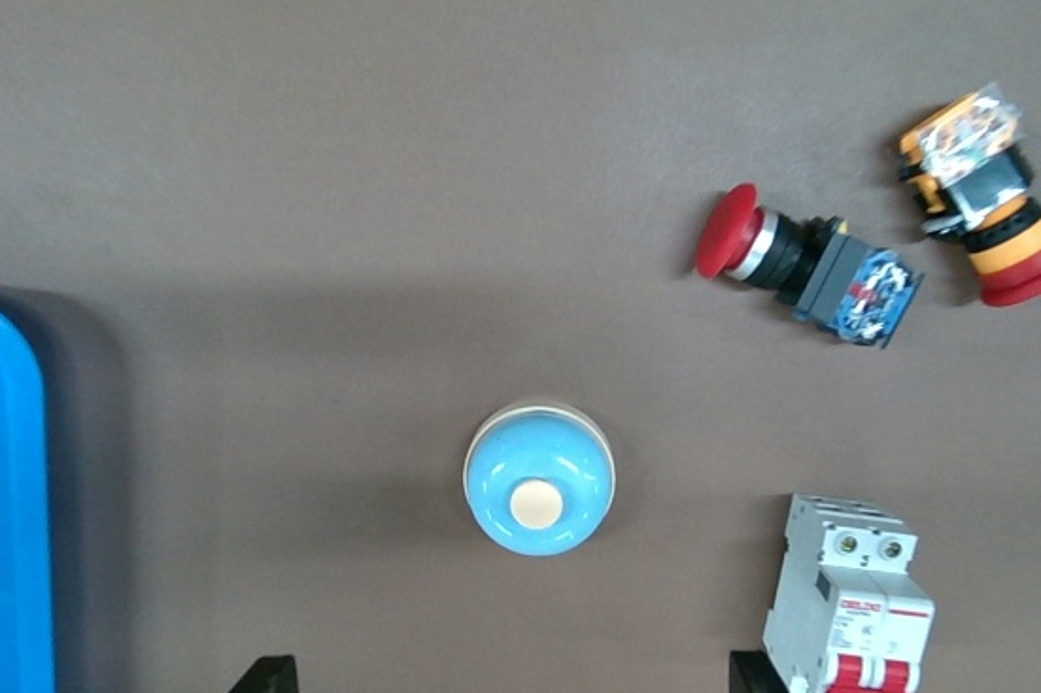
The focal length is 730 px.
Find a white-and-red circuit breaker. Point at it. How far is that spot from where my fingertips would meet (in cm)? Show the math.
Where the fingertips would meet: at (513, 665), depth ≈ 16.4 cm
White-and-red circuit breaker: at (851, 607), depth ≈ 26.3 cm
Forward = object depth − fingertip depth = 26.3 − 16.4 = 9.9 cm
Right of the fingertips ≈ 11.5 cm
Down from the fingertips ≈ 1.5 cm
Total distance = √(forward² + right² + down²) = √(9.9² + 11.5² + 1.5²) = 15.2 cm
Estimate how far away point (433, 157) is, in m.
0.29
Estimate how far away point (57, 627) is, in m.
0.34
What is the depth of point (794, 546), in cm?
31.1
